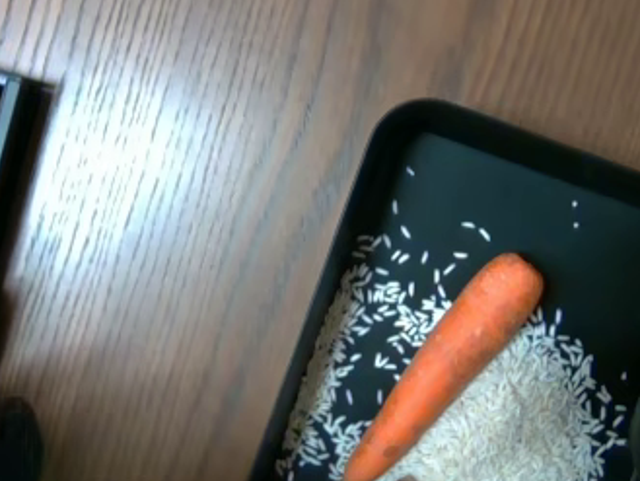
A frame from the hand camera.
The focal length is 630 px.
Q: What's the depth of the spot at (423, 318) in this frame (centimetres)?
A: 30.6
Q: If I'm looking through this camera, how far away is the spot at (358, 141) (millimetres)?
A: 301
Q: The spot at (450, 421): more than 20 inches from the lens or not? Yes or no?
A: No.
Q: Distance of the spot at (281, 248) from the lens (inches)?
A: 12.2
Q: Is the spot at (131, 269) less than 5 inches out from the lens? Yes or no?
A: No.
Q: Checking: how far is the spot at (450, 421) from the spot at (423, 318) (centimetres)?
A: 5.0
